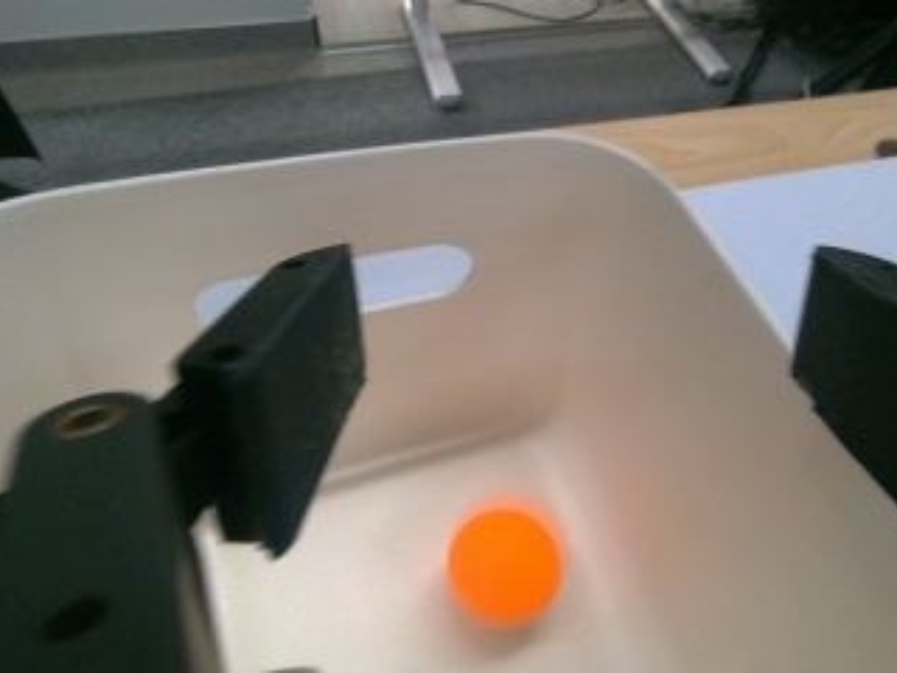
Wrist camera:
* **gripper opening for the orange ball:** 4.1cm
* **the white bin @ 578,388 → the orange ball @ 505,556 length:** 6.9cm
